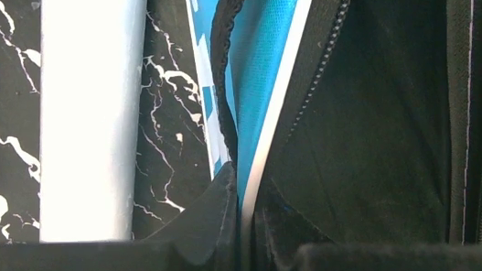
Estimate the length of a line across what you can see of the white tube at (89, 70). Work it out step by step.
Physical size ~ 6.1 cm
Opposite edges: (42, 70), (140, 72)
Size in pixels = sqrt((140 - 42)**2 + (72 - 70)**2) = 98 px
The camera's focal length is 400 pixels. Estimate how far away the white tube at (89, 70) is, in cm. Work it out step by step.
Distance = focal length * physical size / size in pixels = 400 * 6.1 / 98 = 24.9 cm
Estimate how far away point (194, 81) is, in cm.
30.4
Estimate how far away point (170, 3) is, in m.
0.291
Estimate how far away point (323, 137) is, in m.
0.301
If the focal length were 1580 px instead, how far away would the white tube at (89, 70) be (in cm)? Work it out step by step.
Distance = focal length * physical size / size in pixels = 1580 * 6.1 / 98 = 98.3 cm
